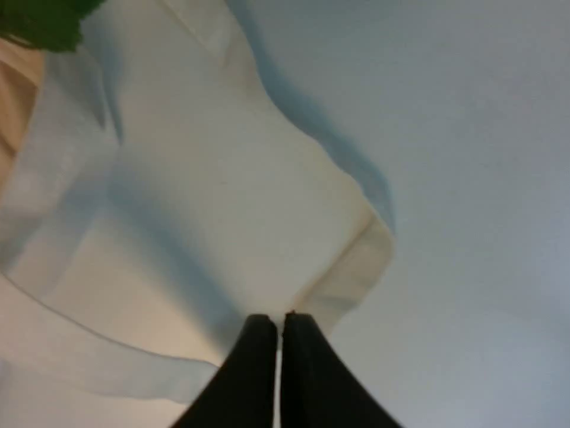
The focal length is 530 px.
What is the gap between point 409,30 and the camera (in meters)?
0.259

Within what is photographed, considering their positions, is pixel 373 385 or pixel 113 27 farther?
pixel 373 385

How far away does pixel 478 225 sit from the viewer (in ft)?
0.901

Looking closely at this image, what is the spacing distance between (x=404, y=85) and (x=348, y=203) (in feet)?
0.204

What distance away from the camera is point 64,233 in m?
0.242

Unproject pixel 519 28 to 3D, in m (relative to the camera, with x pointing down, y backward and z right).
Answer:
(-0.089, -0.265, 0.113)

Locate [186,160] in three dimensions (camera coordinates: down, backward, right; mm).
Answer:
(-25, -252, -47)

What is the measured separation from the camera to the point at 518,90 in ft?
0.882

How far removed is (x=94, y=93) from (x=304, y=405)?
0.633ft

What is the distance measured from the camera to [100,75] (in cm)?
24.0

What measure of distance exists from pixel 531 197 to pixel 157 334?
0.655ft

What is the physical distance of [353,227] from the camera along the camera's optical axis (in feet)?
0.874

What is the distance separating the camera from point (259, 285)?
0.264 m

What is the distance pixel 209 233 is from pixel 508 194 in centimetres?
15.1

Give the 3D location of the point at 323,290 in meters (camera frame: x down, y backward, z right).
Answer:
(0.038, -0.268, 0.019)

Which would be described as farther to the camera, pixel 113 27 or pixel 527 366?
pixel 527 366

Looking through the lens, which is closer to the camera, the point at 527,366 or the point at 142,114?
the point at 142,114

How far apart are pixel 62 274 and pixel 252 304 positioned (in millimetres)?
92

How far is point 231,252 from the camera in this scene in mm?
261

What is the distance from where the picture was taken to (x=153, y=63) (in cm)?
24.5

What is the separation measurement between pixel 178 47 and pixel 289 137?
0.214 feet
